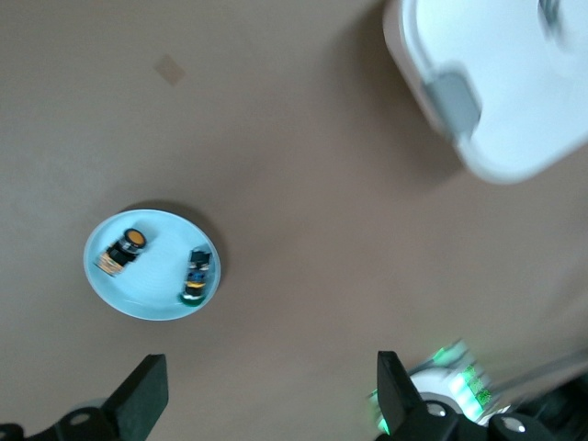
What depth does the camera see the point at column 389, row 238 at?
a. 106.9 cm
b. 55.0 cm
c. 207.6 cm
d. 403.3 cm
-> b
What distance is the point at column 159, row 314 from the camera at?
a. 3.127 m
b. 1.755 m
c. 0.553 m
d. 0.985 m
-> c
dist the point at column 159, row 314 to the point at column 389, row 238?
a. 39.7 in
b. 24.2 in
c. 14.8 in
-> c
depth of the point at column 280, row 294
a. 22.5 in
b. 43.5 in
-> a
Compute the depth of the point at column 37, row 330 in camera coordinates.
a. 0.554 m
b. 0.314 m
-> a
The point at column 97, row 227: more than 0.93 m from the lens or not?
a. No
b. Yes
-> a
